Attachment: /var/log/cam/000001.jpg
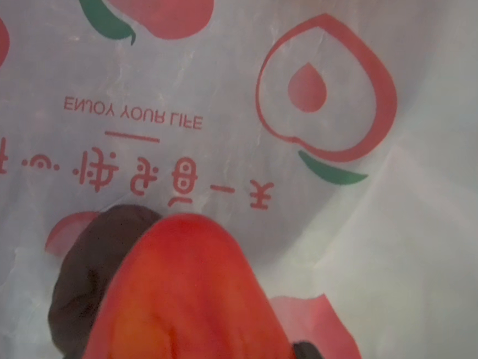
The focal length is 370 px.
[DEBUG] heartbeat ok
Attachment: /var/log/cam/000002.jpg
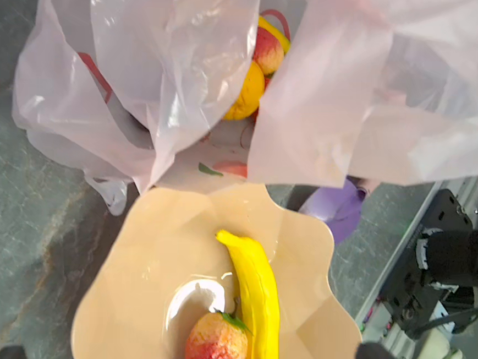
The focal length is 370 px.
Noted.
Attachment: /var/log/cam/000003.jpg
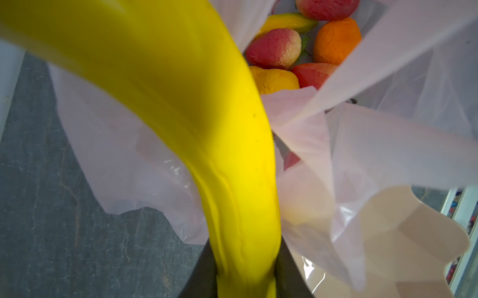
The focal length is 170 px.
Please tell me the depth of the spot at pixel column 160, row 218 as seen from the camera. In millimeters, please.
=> 275 millimetres.
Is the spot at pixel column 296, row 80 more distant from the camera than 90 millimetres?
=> Yes.
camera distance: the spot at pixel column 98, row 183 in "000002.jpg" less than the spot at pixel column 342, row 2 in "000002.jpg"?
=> No.
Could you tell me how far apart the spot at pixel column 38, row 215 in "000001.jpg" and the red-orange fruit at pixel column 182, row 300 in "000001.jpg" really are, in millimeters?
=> 120 millimetres.
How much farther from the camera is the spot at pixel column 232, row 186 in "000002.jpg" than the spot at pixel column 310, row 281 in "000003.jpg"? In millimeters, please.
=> 94 millimetres.
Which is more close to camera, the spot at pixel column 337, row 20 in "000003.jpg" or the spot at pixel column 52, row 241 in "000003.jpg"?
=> The spot at pixel column 337, row 20 in "000003.jpg".
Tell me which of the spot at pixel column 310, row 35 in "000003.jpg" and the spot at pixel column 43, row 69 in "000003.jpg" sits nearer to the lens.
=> The spot at pixel column 310, row 35 in "000003.jpg".
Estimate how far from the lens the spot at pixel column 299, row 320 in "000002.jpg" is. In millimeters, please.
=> 364 millimetres.
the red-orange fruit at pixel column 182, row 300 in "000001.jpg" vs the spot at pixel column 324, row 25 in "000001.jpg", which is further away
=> The spot at pixel column 324, row 25 in "000001.jpg".
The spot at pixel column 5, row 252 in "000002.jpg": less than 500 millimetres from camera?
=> Yes.
